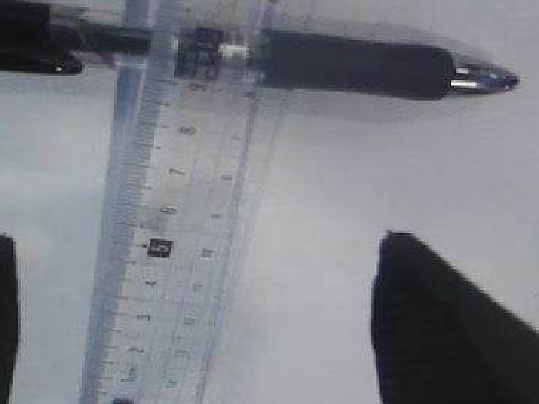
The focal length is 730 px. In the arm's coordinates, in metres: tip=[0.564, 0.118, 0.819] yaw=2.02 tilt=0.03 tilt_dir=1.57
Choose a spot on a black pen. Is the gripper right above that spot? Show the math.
Black pen: at (123, 40)
Spot straight below the gripper: (189, 175)
Error right in the picture: about -0.013 m
Error up in the picture: about 0.032 m
Picture right, in the arm's axes = (cos(yaw), sin(yaw)) = (cos(2.02), sin(2.02)) = (-0.434, 0.901)
Picture up, in the arm's axes = (-sin(yaw), cos(yaw)) = (-0.901, -0.434)
Move = error right * picture right + error up * picture up = -0.013 * (-0.434, 0.901) + 0.032 * (-0.901, -0.434) = (-0.023, -0.026) m
Target = tip + move = (0.564, 0.118) + (-0.023, -0.026) = (0.541, 0.092) m
Length of the move = sqrt((-0.023)^2 + (-0.026)^2) = 0.035 m
Lined up (within 0.02 m)? 0.035 >= 0.02, so no
